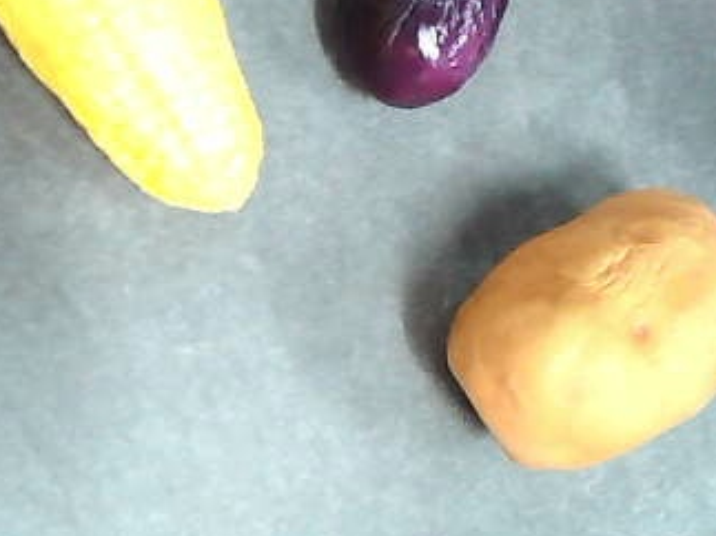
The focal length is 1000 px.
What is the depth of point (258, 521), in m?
0.25
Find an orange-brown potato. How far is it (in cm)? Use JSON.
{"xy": [597, 339], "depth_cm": 23.3}
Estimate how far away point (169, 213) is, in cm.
24.0
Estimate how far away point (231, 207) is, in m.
0.22
